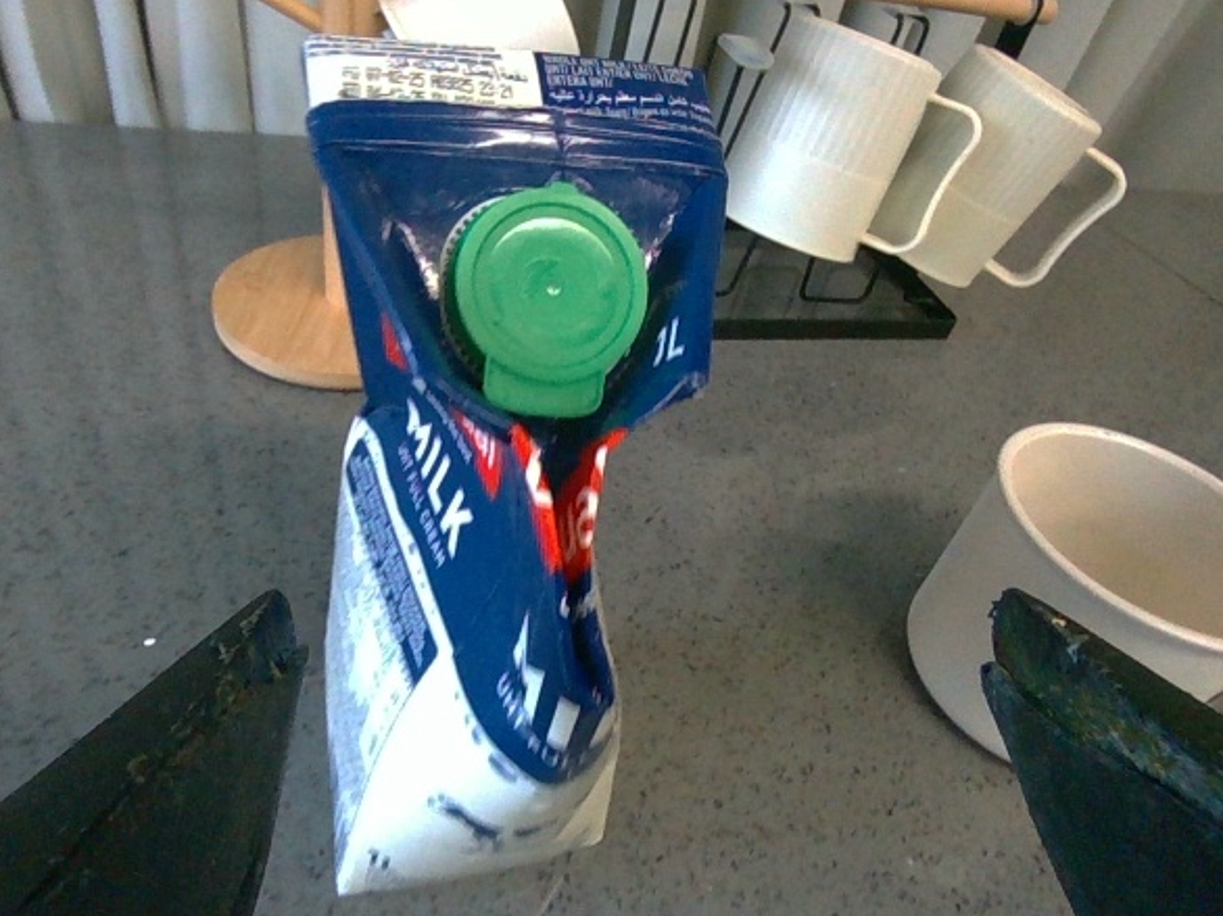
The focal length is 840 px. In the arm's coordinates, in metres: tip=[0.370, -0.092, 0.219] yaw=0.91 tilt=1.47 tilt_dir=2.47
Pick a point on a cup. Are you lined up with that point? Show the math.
Cup: pixel (1077, 583)
Where the gripper would land if lowered straight down: (592, 719)
Offset right in the picture: about 0.148 m
Offset up in the picture: about 0.090 m
Picture right, in the arm's axes = (cos(yaw), sin(yaw)) = (cos(0.91), sin(0.91)) = (0.614, 0.790)
Picture up, in the arm's axes = (-sin(yaw), cos(yaw)) = (-0.790, 0.614)
Move = offset right * picture right + offset up * picture up = 0.148 * (0.614, 0.790) + 0.090 * (-0.790, 0.614) = (0.020, 0.172) m
New position = tip + move = (0.370, -0.092) + (0.020, 0.172) = (0.390, 0.080) m
Length of the move = sqrt(0.020^2 + 0.172^2) = 0.173 m
Lined up (within 0.02 m)? 0.173 >= 0.02, so no
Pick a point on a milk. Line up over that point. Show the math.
Milk: pixel (491, 541)
Where the gripper would land if lowered straight down: (592, 719)
Offset right in the picture: about -0.016 m
Offset up in the picture: about 0.036 m
Picture right, in the arm's axes = (cos(yaw), sin(yaw)) = (cos(0.91), sin(0.91)) = (0.614, 0.790)
Picture up, in the arm's axes = (-sin(yaw), cos(yaw)) = (-0.790, 0.614)
Move = offset right * picture right + offset up * picture up = -0.016 * (0.614, 0.790) + 0.036 * (-0.790, 0.614) = (-0.038, 0.009) m
New position = tip + move = (0.370, -0.092) + (-0.038, 0.009) = (0.332, -0.083) m
Length of the move = sqrt((-0.038)^2 + 0.009^2) = 0.039 m
Lined up to begin with (within 0.02 m)? 0.039 >= 0.02, so no
